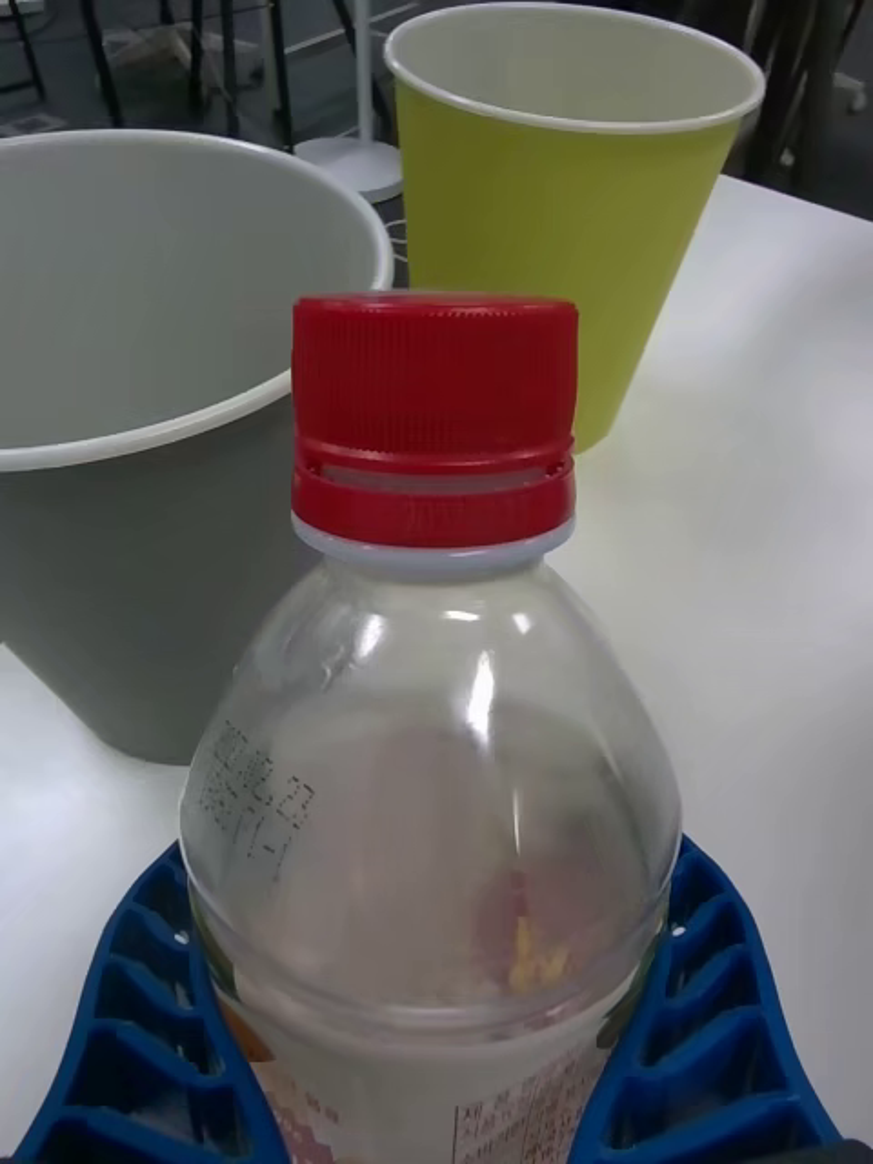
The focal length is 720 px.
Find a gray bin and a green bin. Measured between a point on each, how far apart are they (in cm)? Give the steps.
Gray bin: pixel (148, 457), depth ≈ 19.1 cm
Green bin: pixel (566, 202), depth ≈ 36.3 cm
Gap across the image ≈ 21.7 cm
Depth gap = 36.3 - 19.1 = 17.2 cm
Distance = √(gap across the image² + depth gap²) = √(21.7² + 17.2²) = 27.7 cm
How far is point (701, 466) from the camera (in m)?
0.53
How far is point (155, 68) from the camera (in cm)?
317.8
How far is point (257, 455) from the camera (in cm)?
21.4
